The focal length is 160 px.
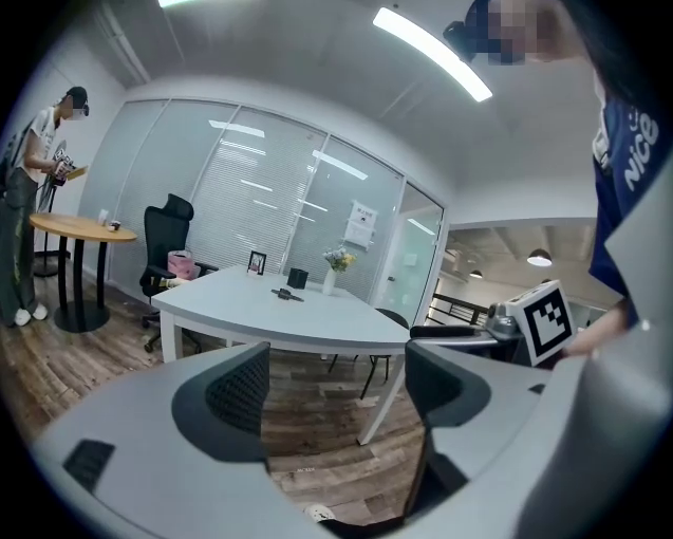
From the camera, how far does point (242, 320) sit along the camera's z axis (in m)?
0.39

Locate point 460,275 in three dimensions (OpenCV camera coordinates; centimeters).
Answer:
(303.9, 14.5, 334.6)

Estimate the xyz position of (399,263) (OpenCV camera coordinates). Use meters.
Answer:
(0.875, -0.080, 2.115)

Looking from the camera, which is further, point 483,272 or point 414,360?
point 483,272

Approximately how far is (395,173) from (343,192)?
2.687 ft

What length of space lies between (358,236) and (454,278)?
317.7cm

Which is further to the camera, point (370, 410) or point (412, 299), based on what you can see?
point (412, 299)

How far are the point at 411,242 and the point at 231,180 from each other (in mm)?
2309

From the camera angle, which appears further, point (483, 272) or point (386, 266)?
point (483, 272)

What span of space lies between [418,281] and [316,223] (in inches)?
68.17

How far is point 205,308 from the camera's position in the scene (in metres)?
0.37

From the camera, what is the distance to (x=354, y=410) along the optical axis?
92.3cm

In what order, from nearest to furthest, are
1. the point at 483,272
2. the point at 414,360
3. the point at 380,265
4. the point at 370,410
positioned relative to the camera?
1. the point at 414,360
2. the point at 370,410
3. the point at 380,265
4. the point at 483,272

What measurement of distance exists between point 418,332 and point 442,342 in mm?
46

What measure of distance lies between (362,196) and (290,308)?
5.128 feet

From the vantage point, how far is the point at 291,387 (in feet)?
3.31

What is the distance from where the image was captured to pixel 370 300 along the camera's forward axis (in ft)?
6.20

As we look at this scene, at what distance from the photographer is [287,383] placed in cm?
103.7

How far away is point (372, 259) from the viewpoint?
1.85 meters

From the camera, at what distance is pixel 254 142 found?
128.3cm

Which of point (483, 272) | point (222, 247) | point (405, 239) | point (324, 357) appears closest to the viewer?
point (222, 247)

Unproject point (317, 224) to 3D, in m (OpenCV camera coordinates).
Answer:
(-0.196, -0.463, 1.602)

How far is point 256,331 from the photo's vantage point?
38.7 cm
